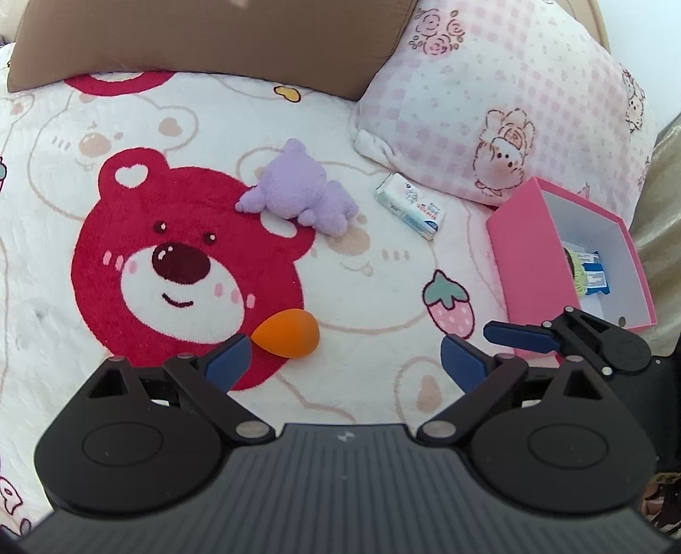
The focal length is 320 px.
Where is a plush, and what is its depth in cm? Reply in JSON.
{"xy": [298, 194], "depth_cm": 29.5}
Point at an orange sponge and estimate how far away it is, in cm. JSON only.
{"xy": [286, 333], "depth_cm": 23.6}
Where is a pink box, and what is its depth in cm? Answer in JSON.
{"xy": [528, 273], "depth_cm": 33.4}
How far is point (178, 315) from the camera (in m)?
0.233
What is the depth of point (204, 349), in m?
0.229
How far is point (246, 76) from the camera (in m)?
0.377
